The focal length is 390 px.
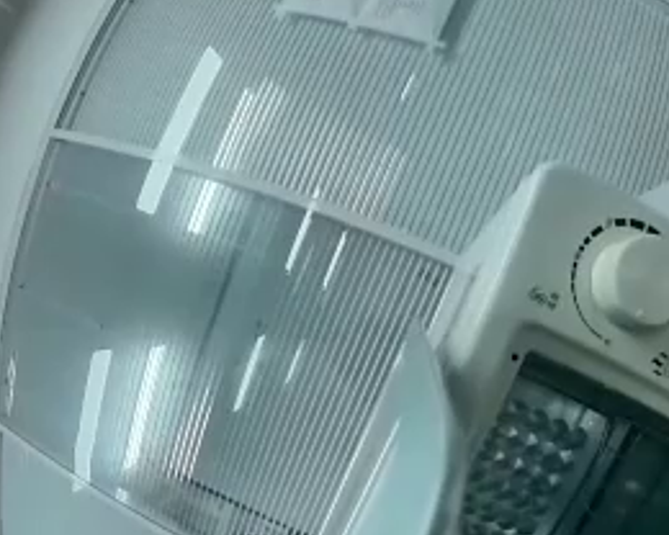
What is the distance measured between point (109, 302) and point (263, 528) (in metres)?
0.818

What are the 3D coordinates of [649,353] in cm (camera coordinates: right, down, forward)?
(13.2, 2.8, 13.3)

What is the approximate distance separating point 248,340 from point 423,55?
88.8 cm

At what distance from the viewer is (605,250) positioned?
0.471ft

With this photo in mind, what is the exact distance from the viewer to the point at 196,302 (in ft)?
3.421

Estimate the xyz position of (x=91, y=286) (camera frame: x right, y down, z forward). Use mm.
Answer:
(-738, 23, 1105)

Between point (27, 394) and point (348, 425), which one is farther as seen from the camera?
point (27, 394)

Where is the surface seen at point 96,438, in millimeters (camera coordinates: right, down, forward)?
(-776, 498, 1051)

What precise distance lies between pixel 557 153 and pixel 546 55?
292mm

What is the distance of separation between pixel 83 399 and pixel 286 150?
3.170 feet

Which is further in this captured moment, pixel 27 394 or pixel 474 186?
pixel 27 394

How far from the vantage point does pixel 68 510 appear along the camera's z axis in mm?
1029

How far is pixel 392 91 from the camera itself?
3.372ft

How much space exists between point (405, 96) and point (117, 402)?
118.3cm

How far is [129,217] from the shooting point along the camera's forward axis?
110.5cm

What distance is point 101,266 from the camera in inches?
43.54

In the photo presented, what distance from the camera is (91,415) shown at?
1062 millimetres

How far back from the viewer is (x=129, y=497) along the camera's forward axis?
101.1cm

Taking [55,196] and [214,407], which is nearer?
[214,407]

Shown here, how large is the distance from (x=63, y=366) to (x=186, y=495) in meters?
0.584

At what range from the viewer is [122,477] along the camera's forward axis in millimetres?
1023
